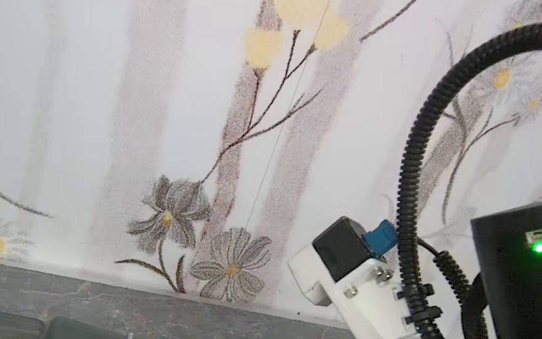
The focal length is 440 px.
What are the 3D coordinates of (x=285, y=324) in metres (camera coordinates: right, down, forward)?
(0.017, 0.175, 0.527)

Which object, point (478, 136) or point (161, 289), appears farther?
point (478, 136)

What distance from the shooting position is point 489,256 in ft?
0.605

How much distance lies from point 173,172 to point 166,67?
10.2 centimetres

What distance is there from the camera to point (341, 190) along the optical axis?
559 mm

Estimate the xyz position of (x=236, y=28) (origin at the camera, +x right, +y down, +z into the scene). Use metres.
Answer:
(-0.039, -0.126, 0.462)

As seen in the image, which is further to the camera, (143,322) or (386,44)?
(386,44)

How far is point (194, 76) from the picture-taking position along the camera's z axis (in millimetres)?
462

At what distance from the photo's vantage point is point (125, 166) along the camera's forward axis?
46.4cm

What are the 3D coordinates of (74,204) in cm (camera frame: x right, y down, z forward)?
(-21.5, 3.4, 45.6)

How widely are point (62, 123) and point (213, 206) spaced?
186 millimetres

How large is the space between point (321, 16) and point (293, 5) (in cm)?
3.1

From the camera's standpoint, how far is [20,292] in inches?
15.17

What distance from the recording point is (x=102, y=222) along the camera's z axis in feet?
1.551

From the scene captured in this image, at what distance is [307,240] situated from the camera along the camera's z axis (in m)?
0.566

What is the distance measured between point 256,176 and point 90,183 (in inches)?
7.36

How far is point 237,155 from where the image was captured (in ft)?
1.650

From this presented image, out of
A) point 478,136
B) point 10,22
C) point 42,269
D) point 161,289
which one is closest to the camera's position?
point 10,22

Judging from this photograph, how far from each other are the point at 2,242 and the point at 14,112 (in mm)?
138

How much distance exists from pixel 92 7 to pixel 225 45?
131 millimetres

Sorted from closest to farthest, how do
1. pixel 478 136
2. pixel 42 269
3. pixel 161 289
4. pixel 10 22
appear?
pixel 10 22, pixel 42 269, pixel 161 289, pixel 478 136

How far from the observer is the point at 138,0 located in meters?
0.423

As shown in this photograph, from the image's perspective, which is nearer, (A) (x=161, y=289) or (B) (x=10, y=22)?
(B) (x=10, y=22)
